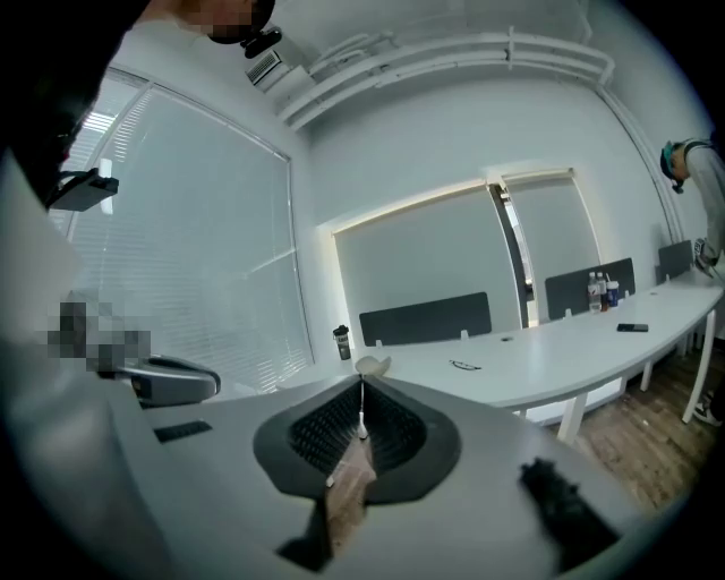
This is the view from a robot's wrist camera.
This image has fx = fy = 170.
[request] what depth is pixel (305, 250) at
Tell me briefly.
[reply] I'd say 120.1 cm.
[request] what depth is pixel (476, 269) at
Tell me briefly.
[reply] Looks like 103.6 cm.
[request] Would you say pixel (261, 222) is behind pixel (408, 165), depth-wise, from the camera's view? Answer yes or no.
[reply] no
